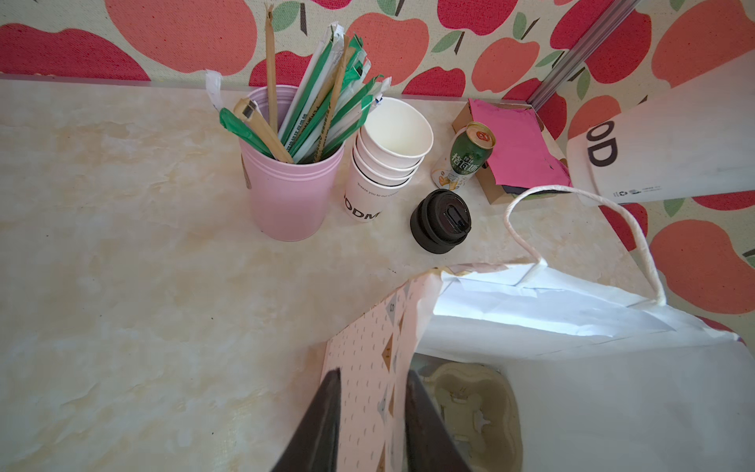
Query: After giving the photo a quarter turn to the right, is the gripper below or above the green-and-gold can seen at x=457, y=166?
Result: Above
Query: In a 180-degree rotated copy of this photo, is the gripper to the right of the green-and-gold can seen at x=457, y=166?
Result: Yes
